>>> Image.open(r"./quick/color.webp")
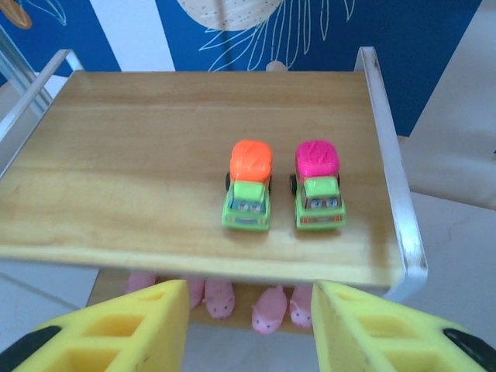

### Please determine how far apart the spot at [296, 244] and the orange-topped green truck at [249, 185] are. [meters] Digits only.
0.05

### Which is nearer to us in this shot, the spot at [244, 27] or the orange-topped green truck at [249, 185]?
orange-topped green truck at [249, 185]

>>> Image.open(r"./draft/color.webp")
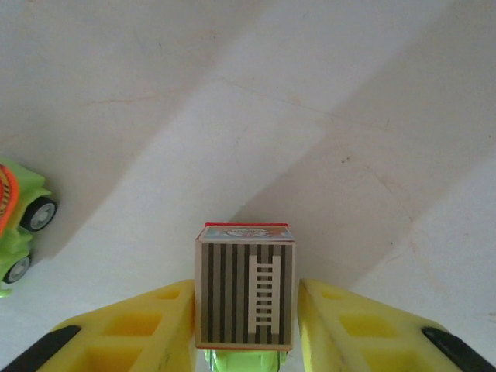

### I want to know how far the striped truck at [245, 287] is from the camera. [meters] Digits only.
0.08

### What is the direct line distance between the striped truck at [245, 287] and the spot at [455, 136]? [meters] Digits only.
0.09

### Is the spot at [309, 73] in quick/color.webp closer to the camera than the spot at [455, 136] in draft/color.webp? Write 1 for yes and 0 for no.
0

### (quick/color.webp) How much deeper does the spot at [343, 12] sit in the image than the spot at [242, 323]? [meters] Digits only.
0.06

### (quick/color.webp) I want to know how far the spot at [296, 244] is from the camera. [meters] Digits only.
0.19

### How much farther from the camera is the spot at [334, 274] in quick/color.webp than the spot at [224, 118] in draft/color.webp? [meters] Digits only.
0.06

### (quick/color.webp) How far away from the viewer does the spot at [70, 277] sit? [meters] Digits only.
0.31

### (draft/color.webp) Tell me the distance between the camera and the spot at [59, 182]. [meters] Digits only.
0.12

